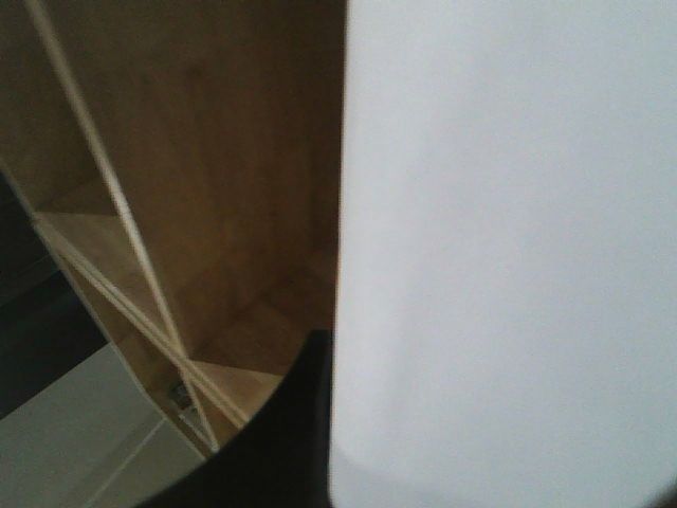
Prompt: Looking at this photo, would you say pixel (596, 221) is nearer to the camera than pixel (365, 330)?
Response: yes

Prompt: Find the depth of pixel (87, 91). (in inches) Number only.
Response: 12.2

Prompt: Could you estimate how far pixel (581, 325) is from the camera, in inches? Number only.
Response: 2.0

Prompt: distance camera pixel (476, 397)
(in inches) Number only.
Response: 2.5

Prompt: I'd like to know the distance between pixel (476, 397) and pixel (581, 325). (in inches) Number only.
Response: 0.7

